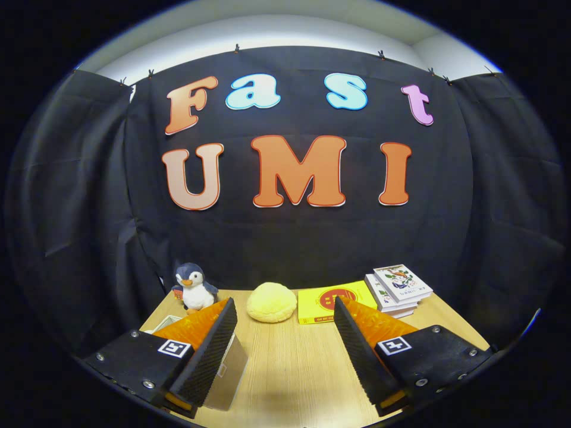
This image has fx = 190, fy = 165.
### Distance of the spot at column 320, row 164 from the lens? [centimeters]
72.5 cm

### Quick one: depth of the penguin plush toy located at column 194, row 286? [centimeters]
56.6 cm

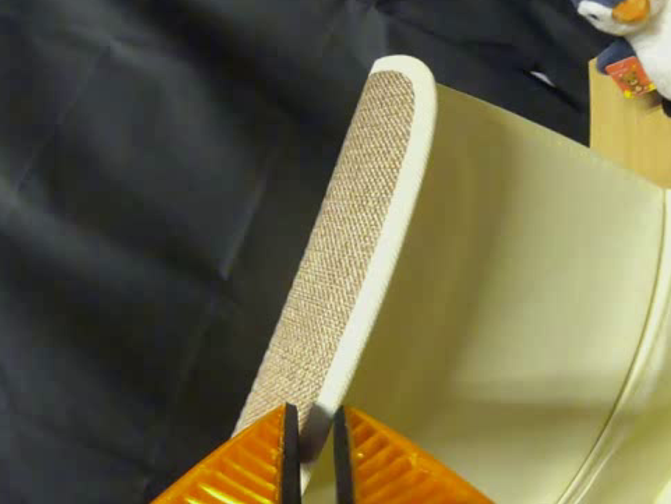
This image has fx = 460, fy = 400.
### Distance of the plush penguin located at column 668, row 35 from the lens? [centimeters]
29.8 cm

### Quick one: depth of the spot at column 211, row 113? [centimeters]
68.6 cm

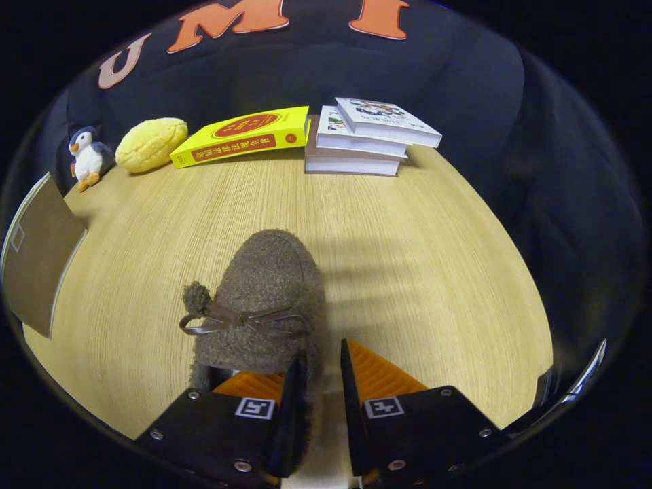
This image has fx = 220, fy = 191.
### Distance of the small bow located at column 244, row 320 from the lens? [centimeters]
11.6 cm

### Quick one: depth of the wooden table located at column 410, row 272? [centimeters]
21.6 cm

